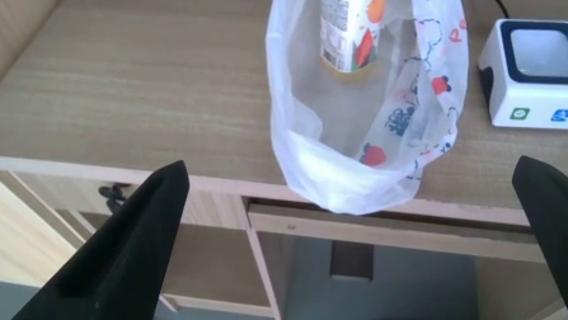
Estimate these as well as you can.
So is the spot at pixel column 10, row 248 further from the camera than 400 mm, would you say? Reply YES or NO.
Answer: YES
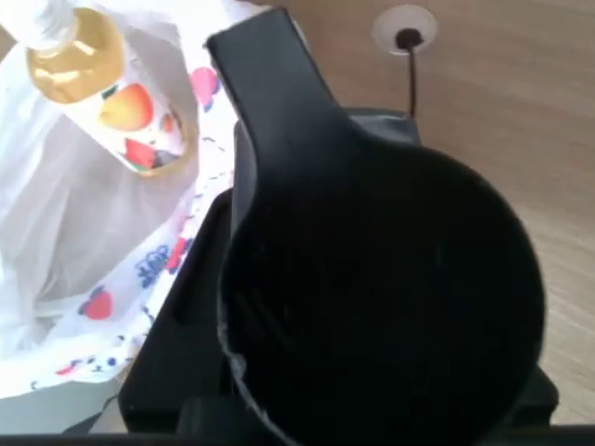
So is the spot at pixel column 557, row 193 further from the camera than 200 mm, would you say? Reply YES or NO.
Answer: YES
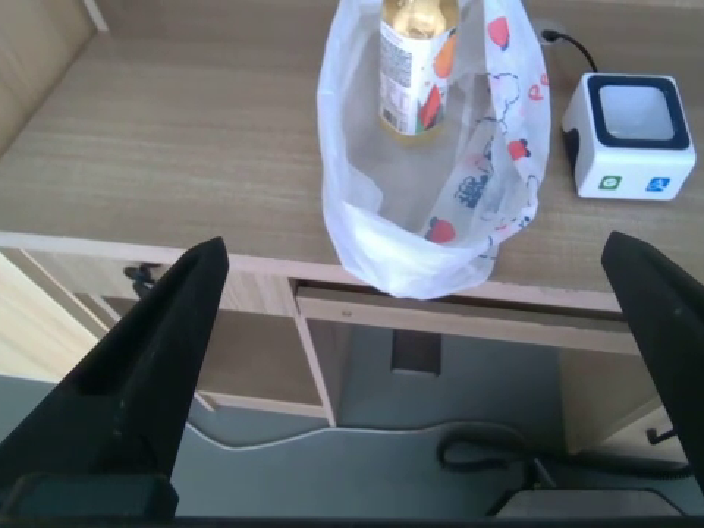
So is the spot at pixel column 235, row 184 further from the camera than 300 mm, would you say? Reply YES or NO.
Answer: YES
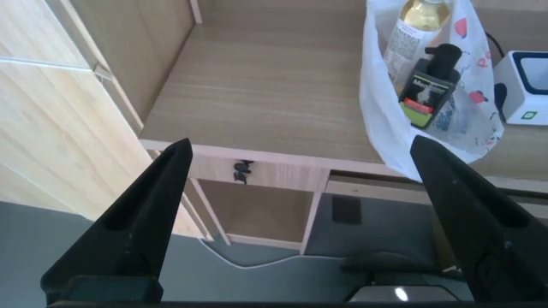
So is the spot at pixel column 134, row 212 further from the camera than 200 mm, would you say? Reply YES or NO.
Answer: NO
